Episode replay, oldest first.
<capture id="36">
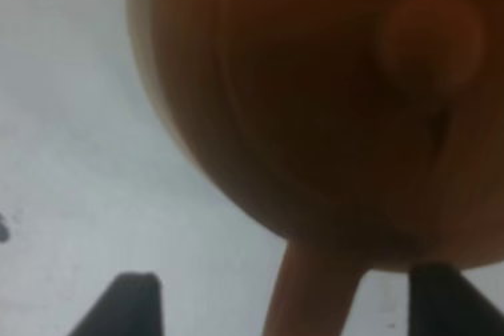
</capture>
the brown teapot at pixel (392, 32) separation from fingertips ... 44mm.
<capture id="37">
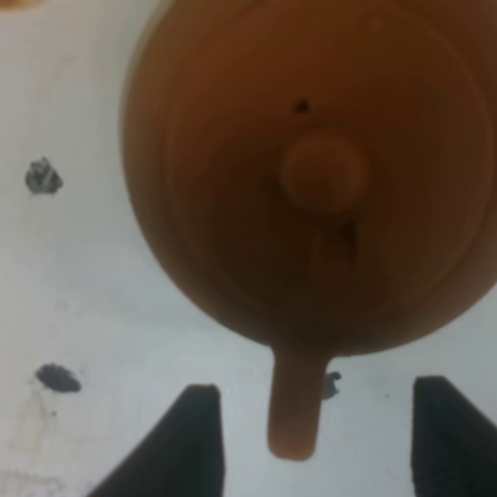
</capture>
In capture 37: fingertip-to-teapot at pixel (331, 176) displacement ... Right by 5mm; up by 45mm; forward by 2mm.
